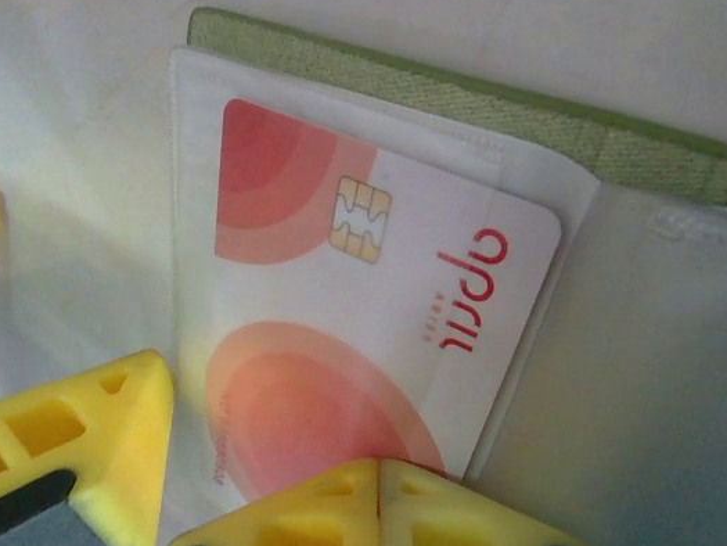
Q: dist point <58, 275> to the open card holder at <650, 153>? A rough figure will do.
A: ~16 cm
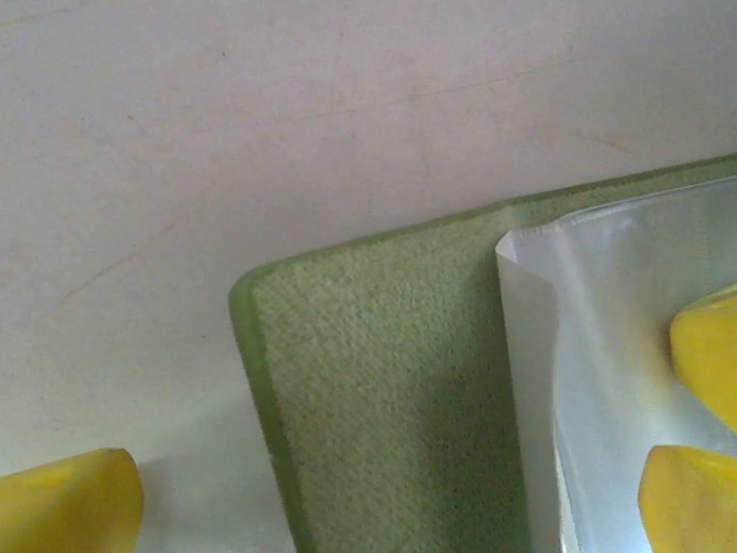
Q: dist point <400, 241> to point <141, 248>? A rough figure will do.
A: ~5 cm
